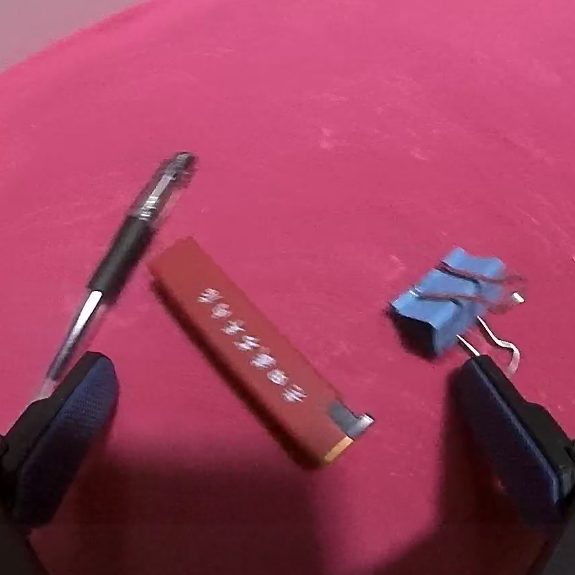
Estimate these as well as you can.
Input: If the blue binder clip rolls and bumps the red lighter, does the red lighter get pushed left or right as the camera sees it?
A) right
B) left
Output: B
Input: After rotating the frame by 180°, which direction from the blue binder clip, right or left, would you look to find the red lighter?
A) right
B) left
Output: A
